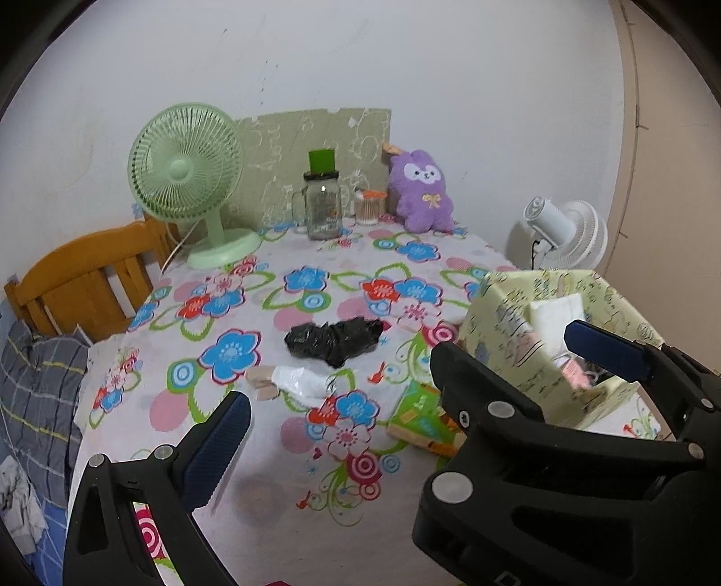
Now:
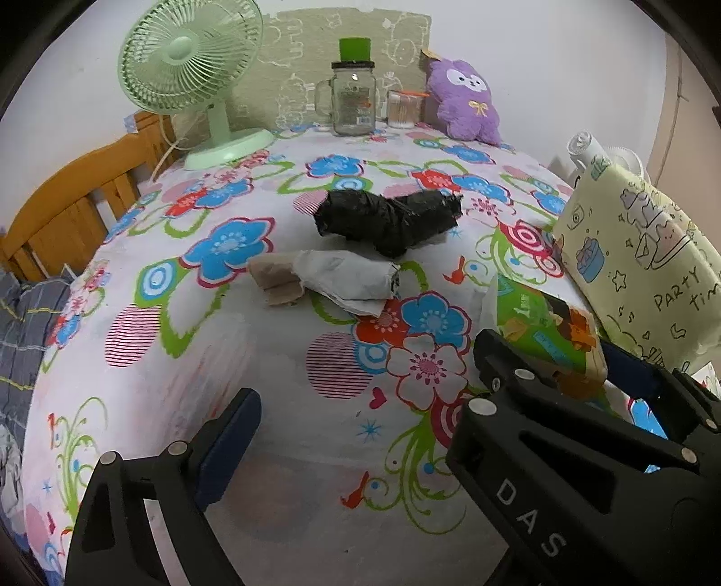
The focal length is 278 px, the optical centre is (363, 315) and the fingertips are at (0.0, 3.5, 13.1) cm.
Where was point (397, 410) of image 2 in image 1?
[327, 460]
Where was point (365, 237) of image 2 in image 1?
[317, 354]
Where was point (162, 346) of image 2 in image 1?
[193, 420]
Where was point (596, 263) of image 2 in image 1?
[484, 360]
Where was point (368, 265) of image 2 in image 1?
[315, 378]
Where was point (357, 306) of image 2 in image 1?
[310, 401]
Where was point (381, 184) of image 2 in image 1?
[337, 299]
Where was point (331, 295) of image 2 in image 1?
[295, 395]
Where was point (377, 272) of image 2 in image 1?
[320, 382]
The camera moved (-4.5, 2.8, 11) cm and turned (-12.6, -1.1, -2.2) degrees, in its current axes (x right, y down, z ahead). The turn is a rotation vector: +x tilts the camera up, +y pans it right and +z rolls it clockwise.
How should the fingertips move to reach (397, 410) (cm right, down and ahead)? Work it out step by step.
Same point in image 1: (327, 460)
Lens distortion: too large to triangulate
Depth ≈ 12.1 cm
Right of the camera ≈ 1.5 cm
Down from the camera ≈ 4.3 cm
Offset = (right, down, depth) - fingertips = (1.5, 4.3, 12.1) - (0.0, 3.5, 13.1) = (1.5, 0.8, -1.0) cm
Would the fingertips close on that exact spot? yes
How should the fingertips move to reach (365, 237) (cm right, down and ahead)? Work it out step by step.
Same point in image 1: (317, 354)
Lens distortion: small
With the camera's turn undone = (317, 354) rotated by (12.6, 1.1, 2.2) degrees = (322, 291)
Disparity in y = 291 - 237 = 54 px
Pixels from centre = 291 - 315 = -24 px
Depth = (focal length × move down - pixels from centre × move ahead) / disparity = (278 × 2.8 - (-24) × 11) / 54 = (778.4 - (-264)) / 54 = 1042.4 / 54 = 19.3 cm
Right of the camera = (x - centre x) × depth / focal length = (365 - 363) × 19.3 / 278 = 0.1 cm
Down from the camera = (y - centre y) × depth / focal length = (237 - 315) × 19.3 / 278 = -5.4 cm
Offset = (right, down, depth) - fingertips = (0.1, -5.4, 19.3) - (0.0, 3.5, 13.1) = (0.1, -8.9, 6.2) cm
Would the fingertips close on that exact spot? no
